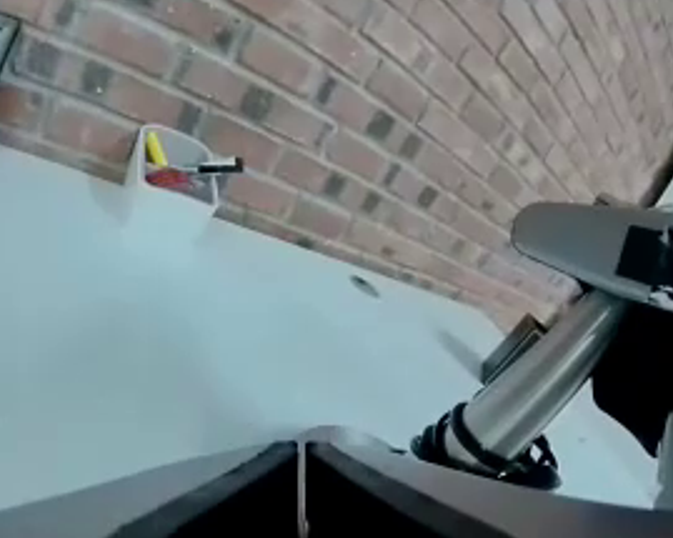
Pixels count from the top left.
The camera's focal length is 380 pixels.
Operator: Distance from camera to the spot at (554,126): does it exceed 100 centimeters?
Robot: no
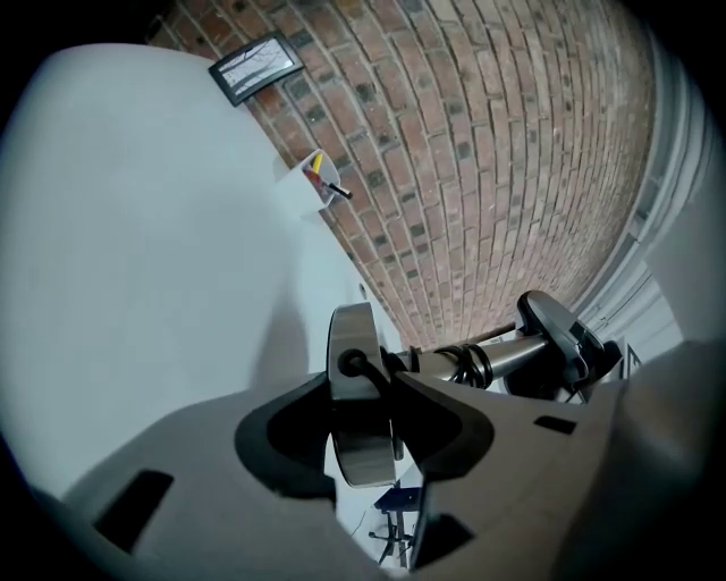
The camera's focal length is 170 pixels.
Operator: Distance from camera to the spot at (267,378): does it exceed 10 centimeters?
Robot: yes
